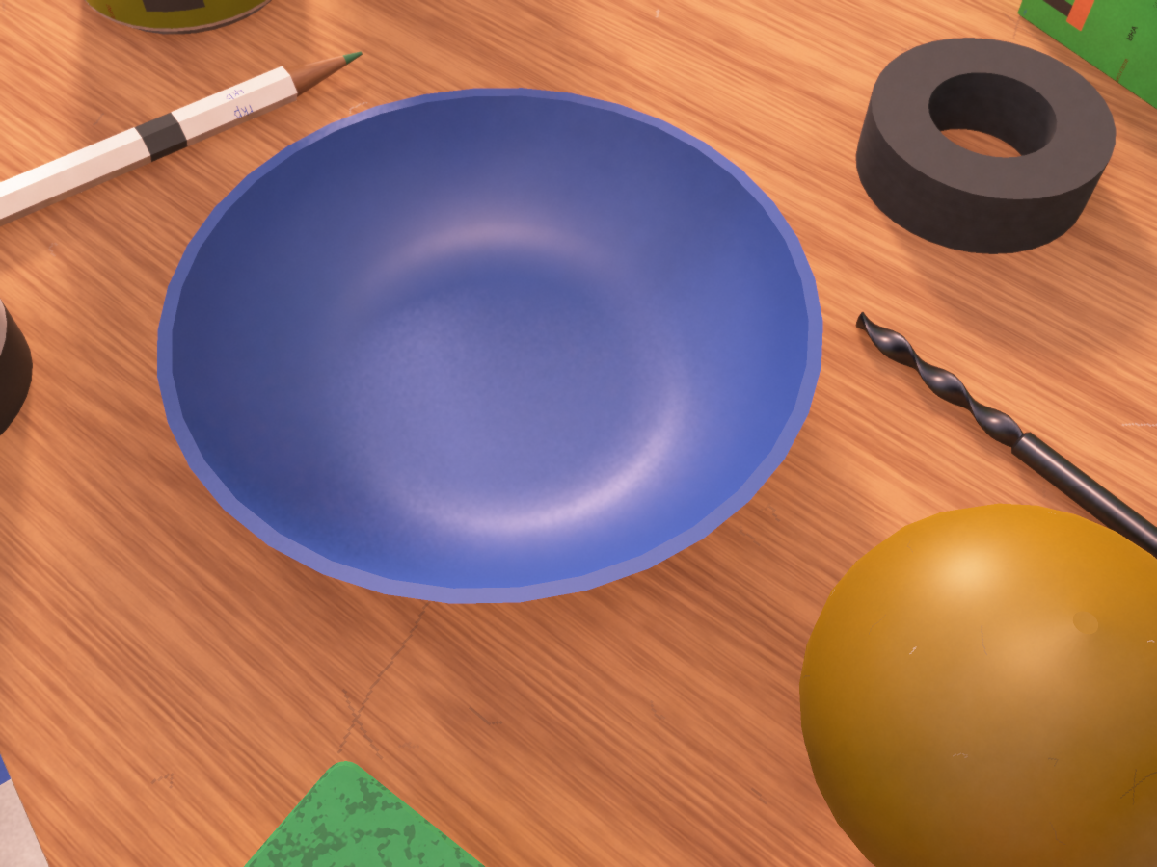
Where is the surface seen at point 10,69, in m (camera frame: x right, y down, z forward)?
(-0.162, -0.104, 0.323)

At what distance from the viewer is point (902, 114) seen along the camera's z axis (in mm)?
287

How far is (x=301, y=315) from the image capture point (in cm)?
26.2

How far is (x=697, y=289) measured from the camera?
0.27m

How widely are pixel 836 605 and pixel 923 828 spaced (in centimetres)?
3.6

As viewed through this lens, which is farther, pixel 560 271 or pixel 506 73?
pixel 506 73

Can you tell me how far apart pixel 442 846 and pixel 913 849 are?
69mm

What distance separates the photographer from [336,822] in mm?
170

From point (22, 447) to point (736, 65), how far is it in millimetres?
214

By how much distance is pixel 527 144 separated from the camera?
0.918 ft

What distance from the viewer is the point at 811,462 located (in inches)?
9.88

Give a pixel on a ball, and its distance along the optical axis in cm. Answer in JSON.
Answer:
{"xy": [990, 694], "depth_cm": 15.6}

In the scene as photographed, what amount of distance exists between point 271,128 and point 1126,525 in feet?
0.77

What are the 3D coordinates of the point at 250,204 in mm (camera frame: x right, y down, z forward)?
(-75, -52, 258)

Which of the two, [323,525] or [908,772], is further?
[323,525]

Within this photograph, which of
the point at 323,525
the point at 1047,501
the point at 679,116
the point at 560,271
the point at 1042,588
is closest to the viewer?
the point at 1042,588

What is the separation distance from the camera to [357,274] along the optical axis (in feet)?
0.89

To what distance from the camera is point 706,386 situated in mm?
252
